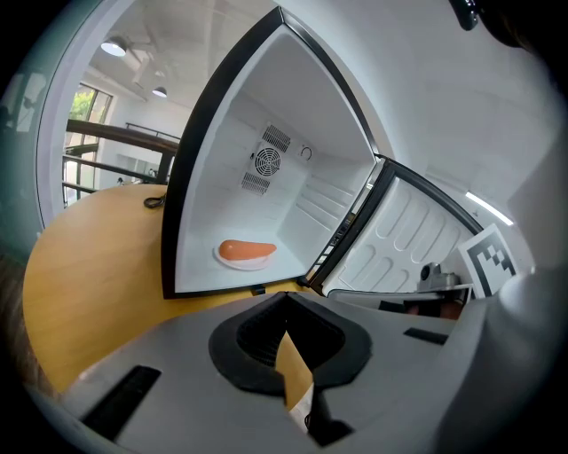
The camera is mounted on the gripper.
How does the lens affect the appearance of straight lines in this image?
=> It bends them, with strong fisheye distortion.
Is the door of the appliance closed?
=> No, it is open.
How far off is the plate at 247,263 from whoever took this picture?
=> 32.3 cm.
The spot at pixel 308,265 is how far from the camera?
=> 42.9 cm.
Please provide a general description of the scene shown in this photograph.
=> A wide-angle view shows a small open refrigerator with a white interior standing on a wooden table in a bright indoor space. Inside it, an orange, elongated item rests on a white dish. Part of a grey gripper fills the foreground, and a railing and a window are visible in the background.
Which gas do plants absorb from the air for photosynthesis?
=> Carbon dioxide.
